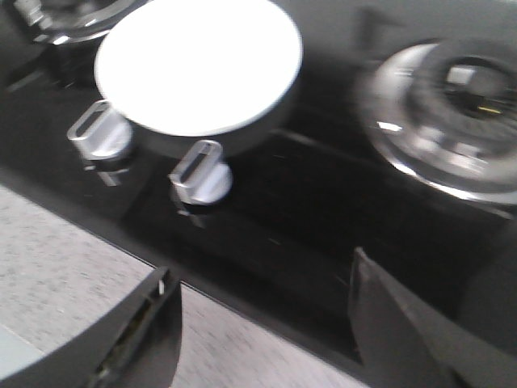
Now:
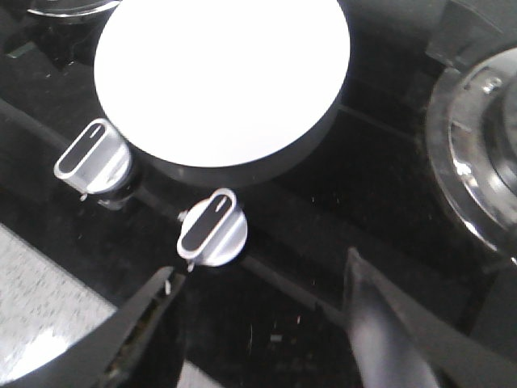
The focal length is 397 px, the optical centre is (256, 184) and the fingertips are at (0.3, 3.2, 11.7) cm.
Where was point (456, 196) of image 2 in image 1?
[381, 143]
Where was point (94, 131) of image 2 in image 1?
[100, 107]
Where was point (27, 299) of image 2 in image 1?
[42, 250]
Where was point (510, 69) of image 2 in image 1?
[417, 61]
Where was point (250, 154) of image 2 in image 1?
[228, 120]
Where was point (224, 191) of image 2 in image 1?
[209, 141]
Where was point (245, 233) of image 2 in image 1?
[229, 179]
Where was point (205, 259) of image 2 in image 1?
[197, 195]
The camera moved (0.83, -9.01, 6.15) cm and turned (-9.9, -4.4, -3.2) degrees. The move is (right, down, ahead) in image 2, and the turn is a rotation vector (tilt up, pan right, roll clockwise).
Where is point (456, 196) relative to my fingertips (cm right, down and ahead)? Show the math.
Same point in image 1: (381, 143)
Lens distortion: small
Without the rotation = (381, 143) rotated by (9.9, 4.4, 3.2) degrees = (424, 78)
Parallax in y = 78 - 196 = -118 px
Pixels from centre = 78 - 184 = -106 px
Depth = (focal length * move down - pixels from centre * move ahead) / parallax = (397 * (-9.01) - (-106) * 6.15) / (-118) = (-3576.97 - (-651.9)) / (-118) = -2925.07 / (-118) = 24.8 cm
Right of the camera = (x - centre x) * depth / focal length = (456 - 256) * 24.8 / 397 = 12.5 cm
Down from the camera = (y - centre y) * depth / focal length = (196 - 184) * 24.8 / 397 = 0.7 cm
Offset = (right, down, depth) - fingertips = (12.5, 0.7, 24.8) - (0.3, 3.2, 11.7) = (12.2, -2.5, 13.1) cm
Would the fingertips close on that exact spot? no
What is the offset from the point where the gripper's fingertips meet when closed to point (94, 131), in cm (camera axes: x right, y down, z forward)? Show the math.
Same point in image 1: (100, 107)
Lens distortion: small
Without the rotation = (100, 107) rotated by (9.9, 4.4, 3.2) degrees = (134, 28)
Parallax in y = 28 - 131 = -103 px
Pixels from centre = 28 - 184 = -156 px
Depth = (focal length * move down - pixels from centre * move ahead) / parallax = (397 * (-9.01) - (-156) * 6.15) / (-103) = (-3576.97 - (-959.4)) / (-103) = -2617.57 / (-103) = 25.4 cm
Right of the camera = (x - centre x) * depth / focal length = (94 - 256) * 25.4 / 397 = -10.4 cm
Down from the camera = (y - centre y) * depth / focal length = (131 - 184) * 25.4 / 397 = -3.4 cm
Offset = (right, down, depth) - fingertips = (-10.4, -3.4, 25.4) - (0.3, 3.2, 11.7) = (-10.7, -6.6, 13.7) cm
Would the fingertips close on that exact spot? no
